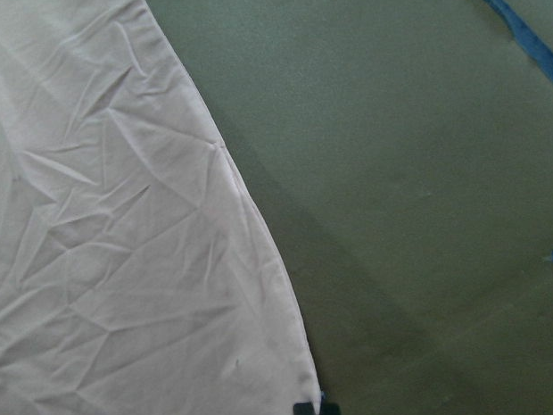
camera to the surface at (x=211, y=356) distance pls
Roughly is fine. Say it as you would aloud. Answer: twenty centimetres
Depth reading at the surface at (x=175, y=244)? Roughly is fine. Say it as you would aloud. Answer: twenty-two centimetres
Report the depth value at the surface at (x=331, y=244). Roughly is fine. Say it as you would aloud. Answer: twenty centimetres
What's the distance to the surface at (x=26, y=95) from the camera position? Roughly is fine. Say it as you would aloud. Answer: twenty-five centimetres
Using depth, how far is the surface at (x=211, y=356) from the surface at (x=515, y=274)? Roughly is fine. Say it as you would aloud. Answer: fifteen centimetres
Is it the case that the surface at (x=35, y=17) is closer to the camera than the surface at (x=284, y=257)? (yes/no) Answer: no
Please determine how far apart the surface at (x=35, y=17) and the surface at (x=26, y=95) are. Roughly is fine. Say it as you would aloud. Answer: six centimetres
